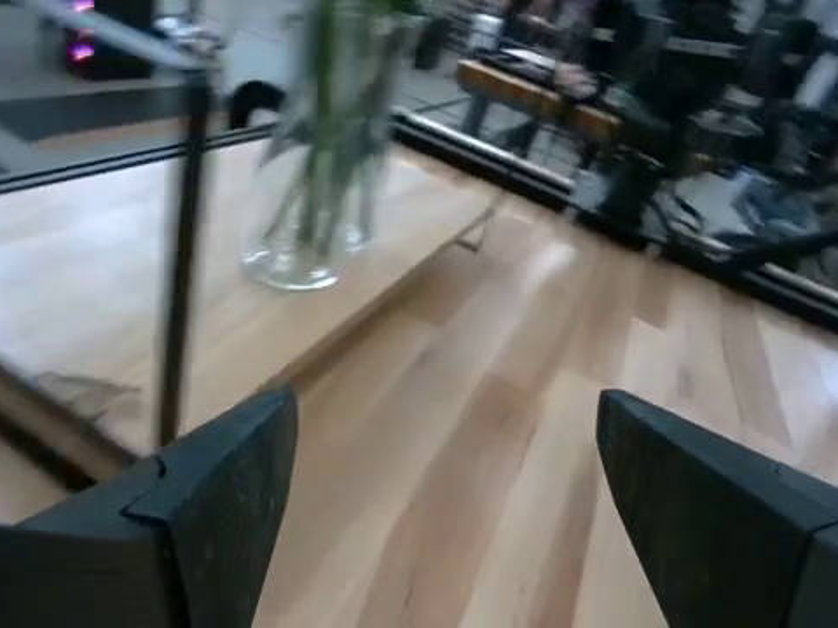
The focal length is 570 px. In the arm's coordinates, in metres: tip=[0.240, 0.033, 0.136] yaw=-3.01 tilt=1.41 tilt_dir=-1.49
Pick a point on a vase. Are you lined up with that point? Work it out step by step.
Vase: at (322, 166)
Where the gripper would land, going straight down: below the picture
Gap right in the picture ≈ -0.050 m
Gap up in the picture ≈ 0.221 m
Picture right, in the arm's axes = (cos(yaw), sin(yaw)) = (cos(-3.01), sin(-3.01)) = (-0.991, -0.131)
Picture up, in the arm's axes = (-sin(yaw), cos(yaw)) = (0.131, -0.991)
Move = gap right * picture right + gap up * picture up = -0.050 * (-0.991, -0.131) + 0.221 * (0.131, -0.991) = (0.079, -0.212) m
Goal = tip + move = (0.240, 0.033) + (0.079, -0.212) = (0.319, -0.179) m
Length of the move = sqrt(0.079^2 + (-0.212)^2) = 0.226 m
Lined up (within 0.02 m)? 0.226 >= 0.02, so no
